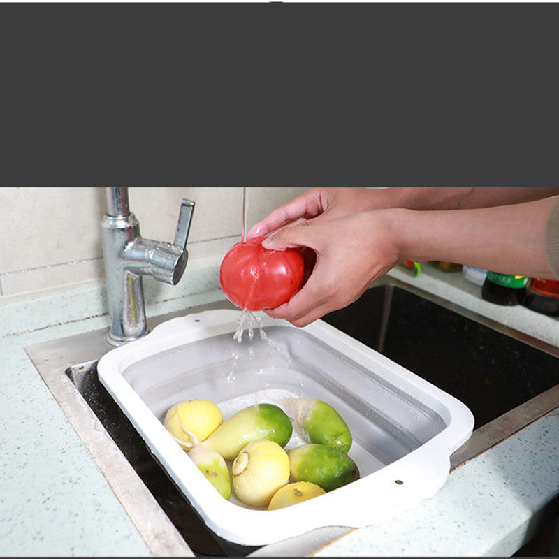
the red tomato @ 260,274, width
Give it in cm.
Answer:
8.1
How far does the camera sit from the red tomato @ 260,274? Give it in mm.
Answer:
744
